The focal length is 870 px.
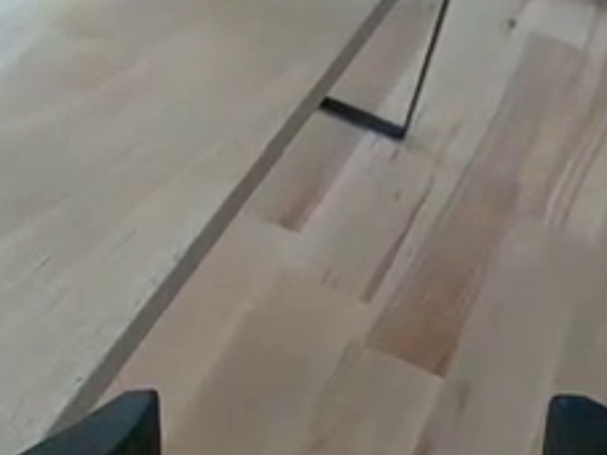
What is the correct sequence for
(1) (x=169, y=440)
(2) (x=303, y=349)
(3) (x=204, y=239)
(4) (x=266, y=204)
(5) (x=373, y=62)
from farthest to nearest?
(5) (x=373, y=62) > (4) (x=266, y=204) > (2) (x=303, y=349) > (1) (x=169, y=440) > (3) (x=204, y=239)

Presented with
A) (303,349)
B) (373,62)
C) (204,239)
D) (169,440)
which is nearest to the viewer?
(204,239)

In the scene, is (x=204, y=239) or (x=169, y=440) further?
(x=169, y=440)

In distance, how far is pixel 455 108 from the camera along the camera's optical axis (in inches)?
19.89

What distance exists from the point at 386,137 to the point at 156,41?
0.230m

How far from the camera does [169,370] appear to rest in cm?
35.7

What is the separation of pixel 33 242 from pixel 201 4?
0.112 meters

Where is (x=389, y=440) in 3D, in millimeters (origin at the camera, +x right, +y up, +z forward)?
(34, -87, 349)

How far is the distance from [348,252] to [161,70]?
180mm

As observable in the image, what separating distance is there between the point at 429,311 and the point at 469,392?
0.045m

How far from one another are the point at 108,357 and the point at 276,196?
25.2 cm

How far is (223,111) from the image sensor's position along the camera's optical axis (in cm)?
24.9

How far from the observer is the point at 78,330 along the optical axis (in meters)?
0.191

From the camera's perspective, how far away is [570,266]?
430 mm

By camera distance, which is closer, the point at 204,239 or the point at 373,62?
the point at 204,239

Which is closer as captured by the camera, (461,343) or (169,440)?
(169,440)

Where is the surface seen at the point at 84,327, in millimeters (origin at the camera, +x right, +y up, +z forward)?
(-49, -22, 191)

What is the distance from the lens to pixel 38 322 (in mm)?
191

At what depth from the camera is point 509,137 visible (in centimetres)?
49.2

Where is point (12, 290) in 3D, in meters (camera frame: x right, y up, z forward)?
(-0.067, -0.014, 0.196)

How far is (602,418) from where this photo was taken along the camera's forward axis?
0.313 feet

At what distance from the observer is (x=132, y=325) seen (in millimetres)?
194

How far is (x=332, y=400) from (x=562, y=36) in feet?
1.074
